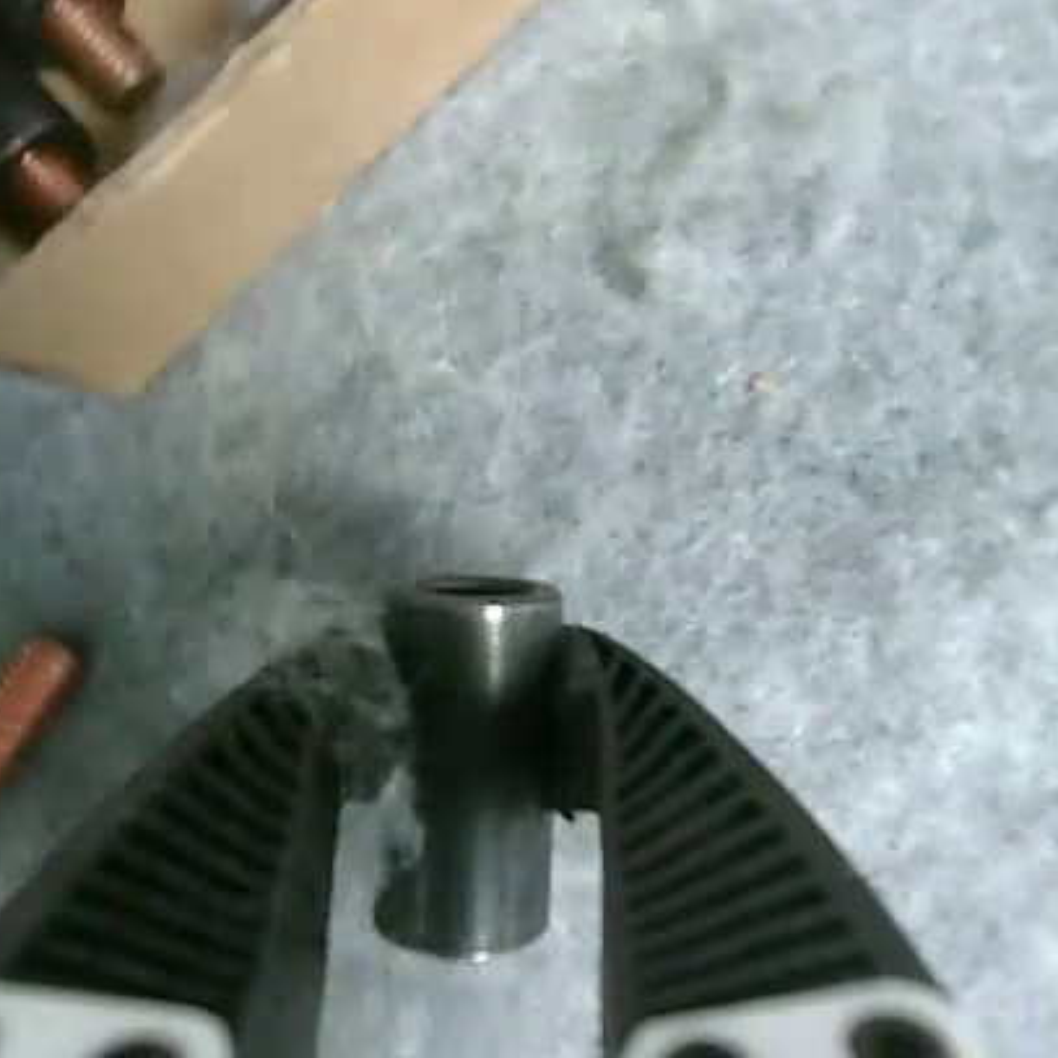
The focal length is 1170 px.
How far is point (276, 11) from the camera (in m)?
0.130
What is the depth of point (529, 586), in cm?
12.4
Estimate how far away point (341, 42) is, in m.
0.130
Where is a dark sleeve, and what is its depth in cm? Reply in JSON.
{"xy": [474, 827], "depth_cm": 11.3}
